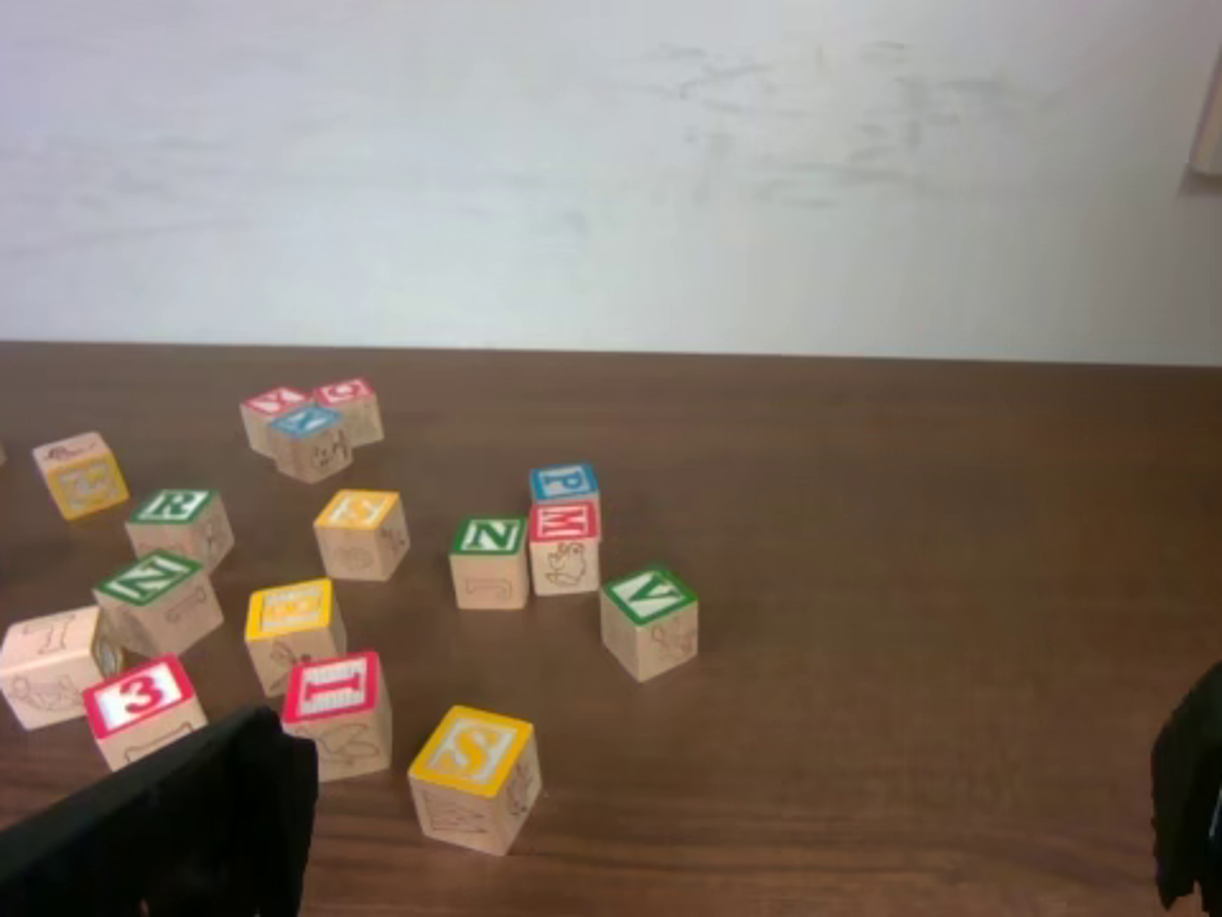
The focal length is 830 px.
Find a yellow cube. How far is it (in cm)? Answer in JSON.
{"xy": [75, 459], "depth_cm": 42.0}
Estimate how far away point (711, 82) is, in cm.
53.4
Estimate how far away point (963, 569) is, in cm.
40.2
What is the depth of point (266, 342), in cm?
62.9
